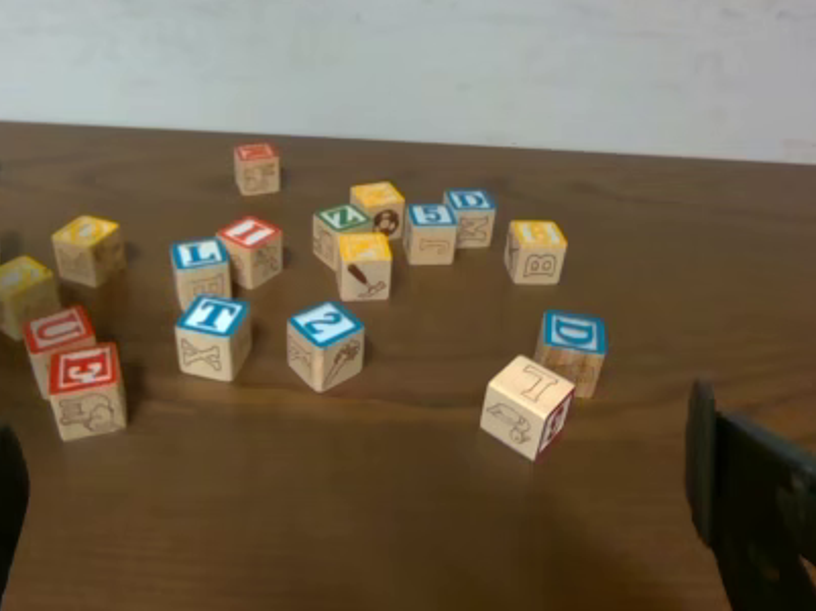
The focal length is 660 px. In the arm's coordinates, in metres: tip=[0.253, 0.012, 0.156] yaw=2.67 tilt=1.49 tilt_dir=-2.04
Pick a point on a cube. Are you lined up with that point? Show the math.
Cube: at (214, 328)
Going straight down, the gripper lands: below the picture
Offset right in the picture ~ -0.067 m
Offset up in the picture ~ 0.203 m
Picture right, in the arm's axes = (cos(yaw), sin(yaw)) = (cos(2.67), sin(2.67)) = (-0.891, 0.454)
Picture up, in the arm's axes = (-sin(yaw), cos(yaw)) = (-0.454, -0.891)
Move = offset right * picture right + offset up * picture up = -0.067 * (-0.891, 0.454) + 0.203 * (-0.454, -0.891) = (-0.032, -0.211) m
Target = tip + move = (0.253, 0.012) + (-0.032, -0.211) = (0.221, -0.199) m
Distance to move = sqrt((-0.032)**2 + (-0.211)**2) = 0.213 m
Lined up (within 0.02 m)? 0.213 >= 0.02, so no
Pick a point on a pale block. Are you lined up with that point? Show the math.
Pale block: at (55, 335)
Going straight down, the gripper lands: below the picture
Offset right in the picture ~ -0.145 m
Offset up in the picture ~ 0.193 m
Picture right, in the arm's axes = (cos(yaw), sin(yaw)) = (cos(2.67), sin(2.67)) = (-0.891, 0.454)
Picture up, in the arm's axes = (-sin(yaw), cos(yaw)) = (-0.454, -0.891)
Move = offset right * picture right + offset up * picture up = -0.145 * (-0.891, 0.454) + 0.193 * (-0.454, -0.891) = (0.042, -0.238) m
Target = tip + move = (0.253, 0.012) + (0.042, -0.238) = (0.295, -0.226) m
Distance to move = sqrt(0.042**2 + (-0.238)**2) = 0.242 m
Lined up (within 0.02 m)? 0.242 >= 0.02, so no
